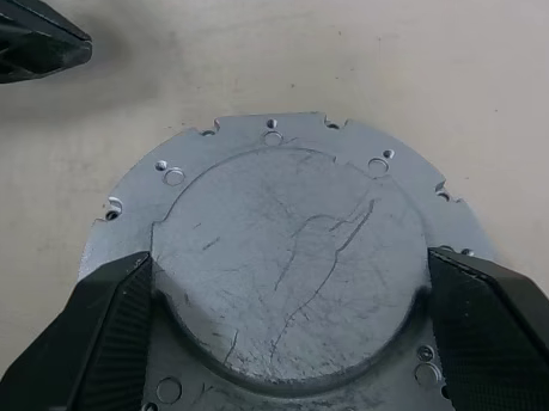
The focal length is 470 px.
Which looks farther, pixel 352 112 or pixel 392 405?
pixel 352 112

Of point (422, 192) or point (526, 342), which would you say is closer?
point (526, 342)

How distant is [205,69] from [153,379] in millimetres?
120

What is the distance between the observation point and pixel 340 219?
101 millimetres

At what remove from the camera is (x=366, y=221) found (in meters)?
0.10

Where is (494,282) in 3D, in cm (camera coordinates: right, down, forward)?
(3.5, 1.2, 7.8)

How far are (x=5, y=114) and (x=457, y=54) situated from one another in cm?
16.6

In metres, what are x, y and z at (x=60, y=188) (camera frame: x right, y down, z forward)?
(-0.068, -0.005, 0.145)

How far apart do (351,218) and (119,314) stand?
0.05 meters

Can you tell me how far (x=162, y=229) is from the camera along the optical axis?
100mm

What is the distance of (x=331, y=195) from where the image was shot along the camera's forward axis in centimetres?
10.4

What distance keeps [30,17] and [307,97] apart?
0.305 ft

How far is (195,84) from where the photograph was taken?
171mm

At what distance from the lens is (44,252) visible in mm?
133

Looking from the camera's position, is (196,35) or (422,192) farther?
(196,35)

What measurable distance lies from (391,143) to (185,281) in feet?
0.20

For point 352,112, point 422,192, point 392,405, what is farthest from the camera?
point 352,112

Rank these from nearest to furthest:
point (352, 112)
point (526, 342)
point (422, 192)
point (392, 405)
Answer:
point (526, 342), point (392, 405), point (422, 192), point (352, 112)

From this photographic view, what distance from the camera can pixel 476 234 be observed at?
0.11 meters

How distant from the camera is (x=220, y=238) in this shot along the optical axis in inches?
3.88

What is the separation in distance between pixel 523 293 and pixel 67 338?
6.8 centimetres

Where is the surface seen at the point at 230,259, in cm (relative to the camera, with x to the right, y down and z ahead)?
(-0.9, 1.1, 9.6)

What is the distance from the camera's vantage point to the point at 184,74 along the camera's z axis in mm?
173
